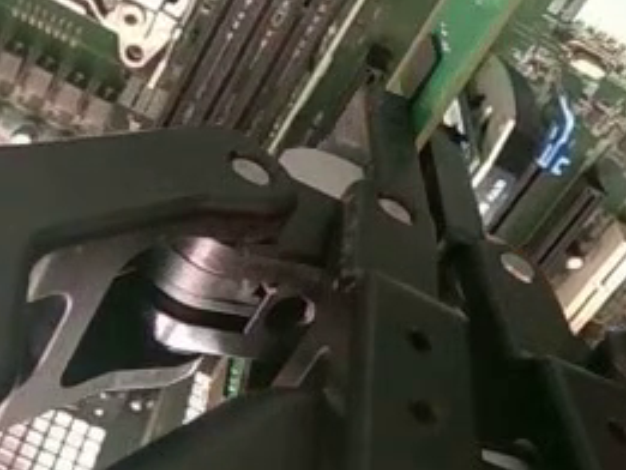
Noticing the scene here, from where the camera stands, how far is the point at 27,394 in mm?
97

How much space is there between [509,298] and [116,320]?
0.164 feet

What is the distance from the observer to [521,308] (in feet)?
0.40

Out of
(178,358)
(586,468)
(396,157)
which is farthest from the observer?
(396,157)

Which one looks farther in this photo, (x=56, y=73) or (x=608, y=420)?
(x=56, y=73)

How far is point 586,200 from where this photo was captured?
11.97 inches

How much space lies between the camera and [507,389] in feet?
0.36

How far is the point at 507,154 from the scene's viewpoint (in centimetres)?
23.3

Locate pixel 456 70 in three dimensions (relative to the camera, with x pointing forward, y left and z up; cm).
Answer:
(15.8, -2.4, 2.8)

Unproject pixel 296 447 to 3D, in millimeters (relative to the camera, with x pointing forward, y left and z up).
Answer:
(86, 1, -19)

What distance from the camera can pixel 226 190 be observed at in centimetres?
11.5

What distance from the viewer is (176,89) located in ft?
0.98

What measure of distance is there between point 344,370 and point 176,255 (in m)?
0.03

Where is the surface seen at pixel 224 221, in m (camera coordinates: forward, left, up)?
(0.117, 0.011, 0.002)

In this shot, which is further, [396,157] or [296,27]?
[296,27]

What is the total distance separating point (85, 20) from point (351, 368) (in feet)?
0.76

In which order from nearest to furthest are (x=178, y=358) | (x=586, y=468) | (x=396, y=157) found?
(x=586, y=468)
(x=178, y=358)
(x=396, y=157)

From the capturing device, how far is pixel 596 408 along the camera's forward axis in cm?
9.8

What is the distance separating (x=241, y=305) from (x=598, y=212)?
0.738ft

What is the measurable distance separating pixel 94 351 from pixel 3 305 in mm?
28

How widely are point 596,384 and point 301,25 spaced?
0.664ft

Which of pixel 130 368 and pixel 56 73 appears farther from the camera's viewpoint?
pixel 56 73

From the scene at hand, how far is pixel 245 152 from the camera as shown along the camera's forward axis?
12.3cm
